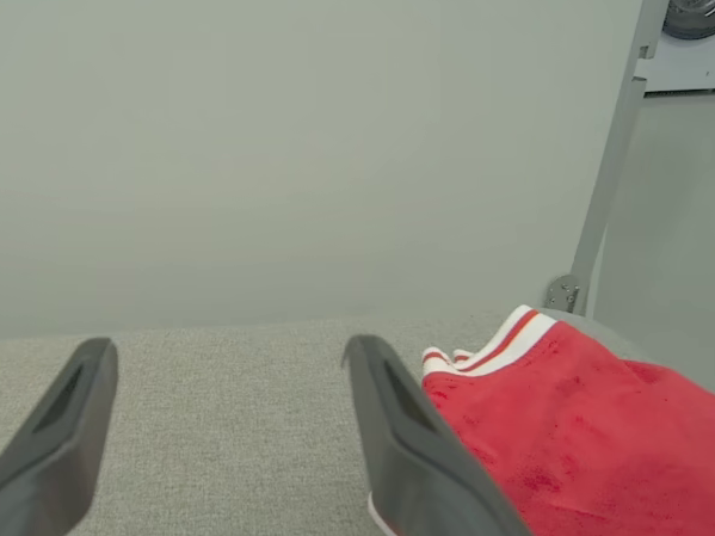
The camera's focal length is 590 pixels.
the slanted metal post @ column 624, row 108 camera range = 67.9 centimetres.
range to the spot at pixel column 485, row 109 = 64.6 centimetres.
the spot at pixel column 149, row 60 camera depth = 55.8 centimetres.
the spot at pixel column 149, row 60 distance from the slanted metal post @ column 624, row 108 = 47.9 centimetres.
